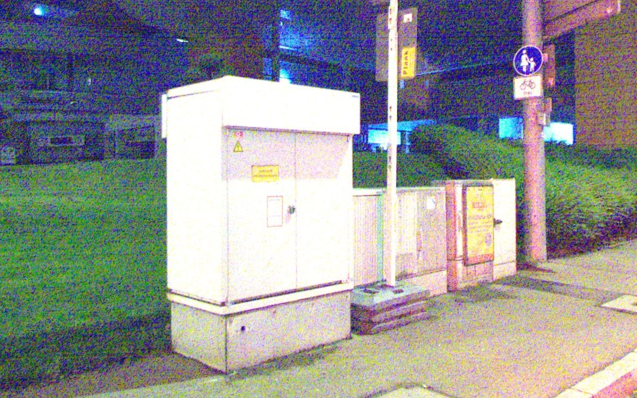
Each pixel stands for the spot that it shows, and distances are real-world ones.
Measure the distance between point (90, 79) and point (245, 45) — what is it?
2254cm

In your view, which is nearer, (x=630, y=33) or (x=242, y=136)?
(x=242, y=136)

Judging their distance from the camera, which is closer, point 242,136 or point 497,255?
point 242,136

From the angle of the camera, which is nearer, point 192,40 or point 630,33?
point 630,33

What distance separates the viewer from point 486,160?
12.2 m

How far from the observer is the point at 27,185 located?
1018 cm

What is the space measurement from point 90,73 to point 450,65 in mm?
36389

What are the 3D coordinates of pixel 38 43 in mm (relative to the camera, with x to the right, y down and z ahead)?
(-22934, -12254, 46617)

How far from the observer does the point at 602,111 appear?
84.9 feet

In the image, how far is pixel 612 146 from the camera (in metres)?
25.6

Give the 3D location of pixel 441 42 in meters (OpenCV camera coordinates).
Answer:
(9.91, -12.28, 47.82)

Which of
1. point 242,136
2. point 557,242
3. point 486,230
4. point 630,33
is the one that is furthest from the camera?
point 630,33

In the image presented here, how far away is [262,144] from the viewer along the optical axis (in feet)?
13.4

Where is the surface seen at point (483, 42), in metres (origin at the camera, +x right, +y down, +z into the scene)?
(13.40, -12.31, 48.13)

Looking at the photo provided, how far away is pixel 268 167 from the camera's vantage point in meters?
4.13

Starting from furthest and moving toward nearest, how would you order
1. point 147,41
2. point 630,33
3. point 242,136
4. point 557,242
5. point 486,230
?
point 147,41 → point 630,33 → point 557,242 → point 486,230 → point 242,136

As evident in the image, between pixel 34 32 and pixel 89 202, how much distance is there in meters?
44.8

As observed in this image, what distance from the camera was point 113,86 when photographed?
199 ft

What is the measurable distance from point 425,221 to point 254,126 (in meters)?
2.70

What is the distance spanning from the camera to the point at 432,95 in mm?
48584

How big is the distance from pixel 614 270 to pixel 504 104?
38.6 meters

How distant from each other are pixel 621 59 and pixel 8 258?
2594cm

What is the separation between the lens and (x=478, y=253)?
688cm
